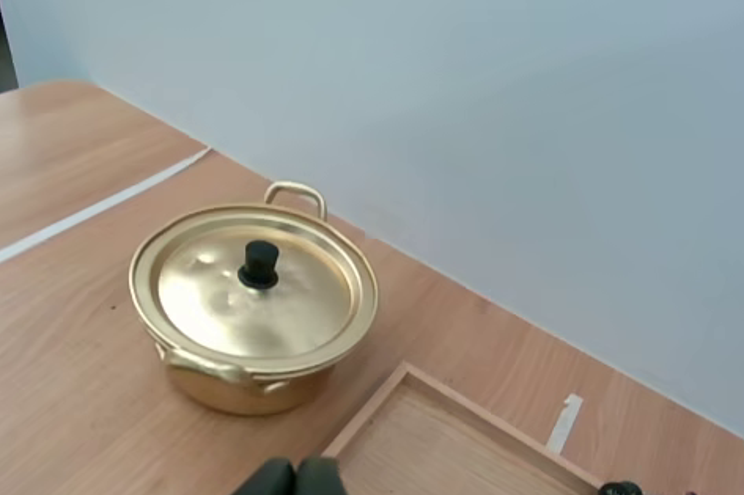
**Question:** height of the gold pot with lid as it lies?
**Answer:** Its top is 99 millimetres up.

